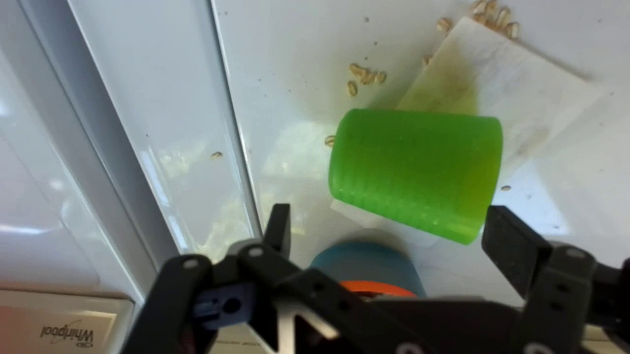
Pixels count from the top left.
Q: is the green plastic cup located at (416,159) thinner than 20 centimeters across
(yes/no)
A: yes
